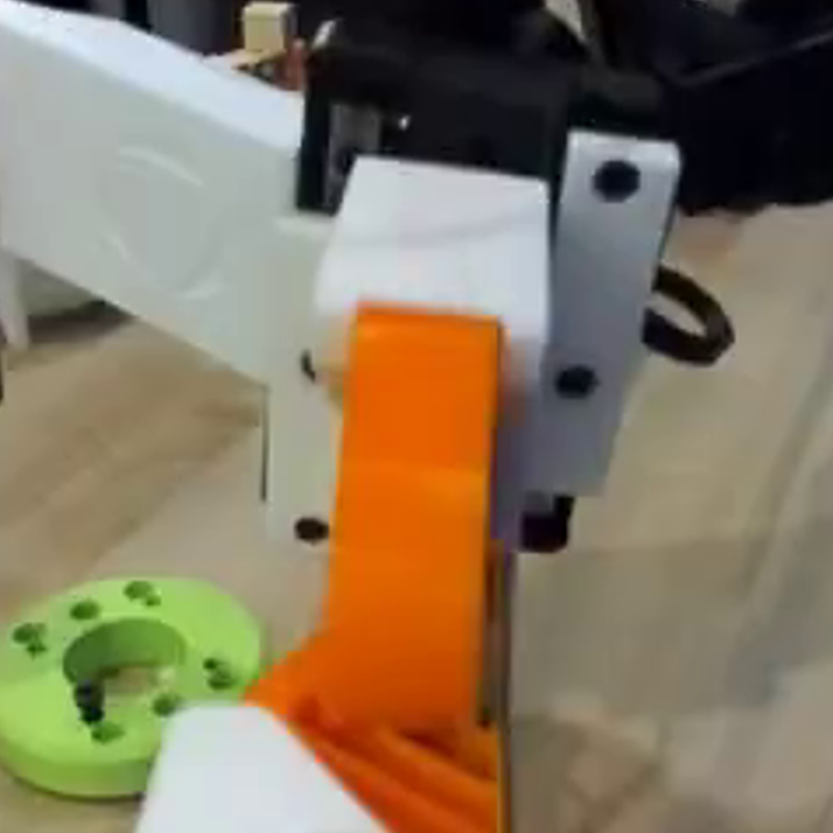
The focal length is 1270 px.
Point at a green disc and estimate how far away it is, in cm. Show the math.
Position in the image: (120, 680)
Opposite edges: (8, 771), (204, 581)
Apparent size = √((204 - 8)² + (771 - 581)²) = 273 px
Physical size ≈ 8.9 cm
Distance = focal length × physical size / apparent size = 1270 × 8.9 / 273 = 41.4 cm
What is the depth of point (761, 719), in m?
0.418
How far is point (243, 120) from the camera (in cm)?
23.7
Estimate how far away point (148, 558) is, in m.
0.478
